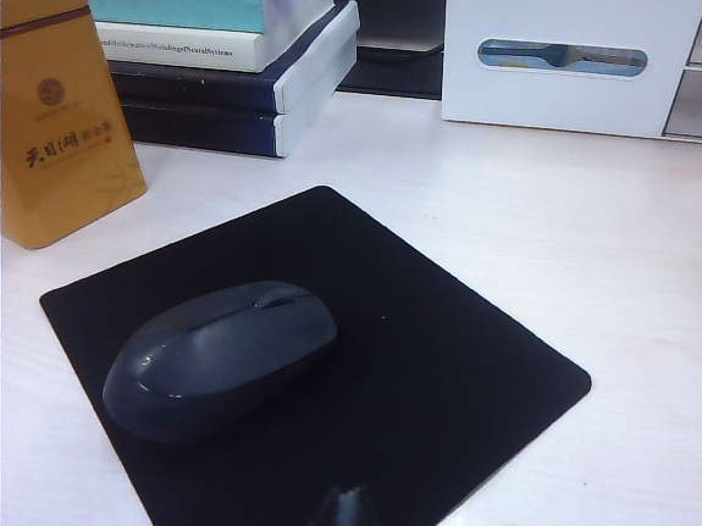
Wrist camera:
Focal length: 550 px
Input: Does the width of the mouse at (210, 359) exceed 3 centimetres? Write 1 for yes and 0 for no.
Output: 1
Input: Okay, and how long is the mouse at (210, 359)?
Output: 9.5 centimetres
